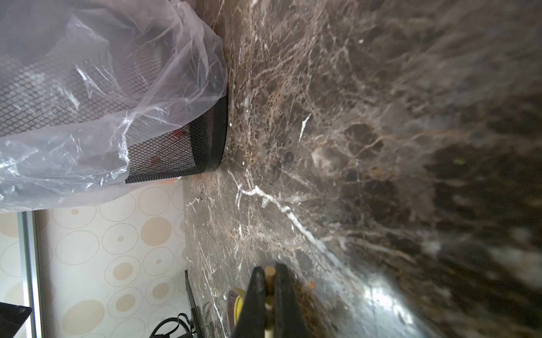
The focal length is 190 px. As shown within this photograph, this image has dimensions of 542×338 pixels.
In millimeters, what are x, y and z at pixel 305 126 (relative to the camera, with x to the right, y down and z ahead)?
(22, -25, 119)

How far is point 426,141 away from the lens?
0.067 metres

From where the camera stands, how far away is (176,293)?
2.558 ft

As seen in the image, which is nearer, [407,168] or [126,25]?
[407,168]

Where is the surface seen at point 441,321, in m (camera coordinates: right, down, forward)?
(0.060, 0.050, 0.066)

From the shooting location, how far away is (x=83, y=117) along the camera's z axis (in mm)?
158

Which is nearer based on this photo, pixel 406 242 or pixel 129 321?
pixel 406 242

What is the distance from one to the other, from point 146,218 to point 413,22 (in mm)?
871

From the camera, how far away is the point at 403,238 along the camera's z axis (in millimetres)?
75

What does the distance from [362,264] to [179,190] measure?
810mm

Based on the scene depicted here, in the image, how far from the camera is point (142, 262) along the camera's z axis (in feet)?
2.356

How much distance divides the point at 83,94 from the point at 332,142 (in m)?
0.200

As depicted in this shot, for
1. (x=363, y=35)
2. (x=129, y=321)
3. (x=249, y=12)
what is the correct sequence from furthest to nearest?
1. (x=129, y=321)
2. (x=249, y=12)
3. (x=363, y=35)

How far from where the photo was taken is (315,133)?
11.2cm

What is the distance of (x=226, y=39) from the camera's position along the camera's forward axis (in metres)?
0.229

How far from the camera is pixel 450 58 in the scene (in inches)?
2.37

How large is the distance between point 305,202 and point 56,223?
0.859m

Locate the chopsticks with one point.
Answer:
[269, 272]
